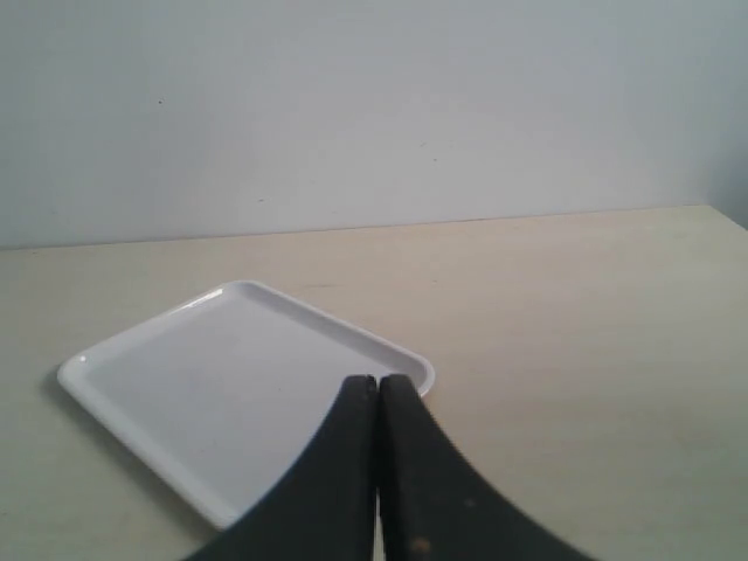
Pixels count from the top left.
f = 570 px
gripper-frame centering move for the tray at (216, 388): 12.0 centimetres left and 17.9 centimetres down
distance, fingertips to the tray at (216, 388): 35.9 centimetres
